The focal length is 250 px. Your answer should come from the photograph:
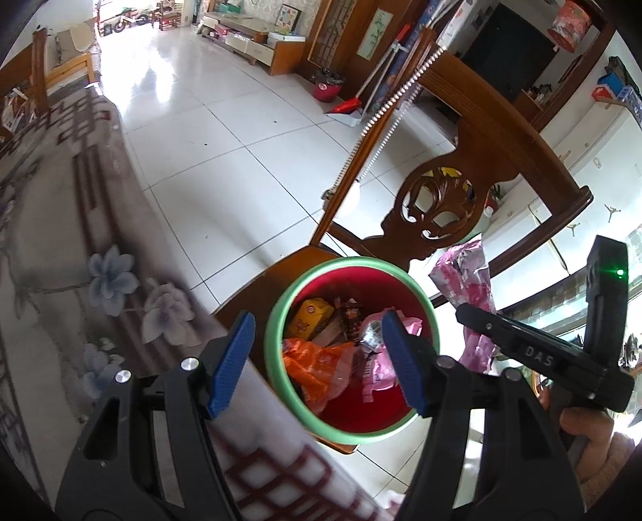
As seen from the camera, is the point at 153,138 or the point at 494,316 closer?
the point at 494,316

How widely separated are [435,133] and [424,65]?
251.2cm

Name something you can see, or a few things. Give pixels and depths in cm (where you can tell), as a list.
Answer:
- yellow box (311, 321): 36.7 cm
- floral tablecloth (60, 241)
- orange bag (317, 365): 30.7 cm

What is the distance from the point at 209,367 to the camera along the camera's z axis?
0.245ft

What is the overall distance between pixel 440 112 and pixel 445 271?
3.558m

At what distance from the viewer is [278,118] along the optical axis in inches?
60.60

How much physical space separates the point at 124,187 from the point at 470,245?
0.372 meters

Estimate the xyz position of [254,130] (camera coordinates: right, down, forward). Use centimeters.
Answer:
(-41.3, -77.5, 141.2)

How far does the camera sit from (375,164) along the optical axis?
5.239 feet

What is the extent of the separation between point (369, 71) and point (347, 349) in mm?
2078

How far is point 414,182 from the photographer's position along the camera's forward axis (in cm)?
42.8

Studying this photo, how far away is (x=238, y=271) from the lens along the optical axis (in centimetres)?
97.8

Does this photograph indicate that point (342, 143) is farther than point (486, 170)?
Yes

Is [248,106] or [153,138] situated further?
[248,106]

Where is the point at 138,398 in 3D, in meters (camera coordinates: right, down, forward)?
(-0.061, 0.050, 0.055)

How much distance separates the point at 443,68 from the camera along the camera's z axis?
0.891 ft

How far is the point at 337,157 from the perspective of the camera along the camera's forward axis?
150.8 cm

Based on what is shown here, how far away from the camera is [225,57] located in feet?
6.255
